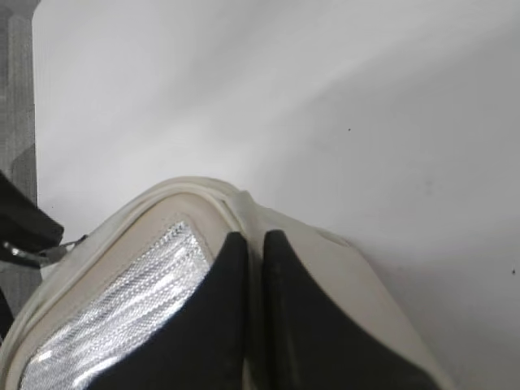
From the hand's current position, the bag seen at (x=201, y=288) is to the left.
